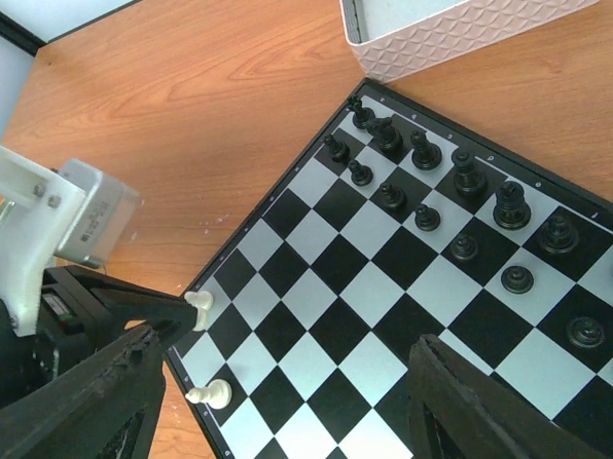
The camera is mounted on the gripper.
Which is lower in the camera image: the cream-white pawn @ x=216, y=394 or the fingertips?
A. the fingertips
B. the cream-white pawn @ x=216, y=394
B
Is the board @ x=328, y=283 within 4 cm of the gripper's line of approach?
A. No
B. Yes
A
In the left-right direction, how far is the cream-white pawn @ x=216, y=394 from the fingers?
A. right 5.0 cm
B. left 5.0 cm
B
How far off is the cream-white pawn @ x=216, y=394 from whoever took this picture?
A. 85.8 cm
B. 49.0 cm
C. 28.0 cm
C
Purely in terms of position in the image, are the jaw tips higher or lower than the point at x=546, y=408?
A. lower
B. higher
B
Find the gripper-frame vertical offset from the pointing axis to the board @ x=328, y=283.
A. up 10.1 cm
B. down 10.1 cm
B
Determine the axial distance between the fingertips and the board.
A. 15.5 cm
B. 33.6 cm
A
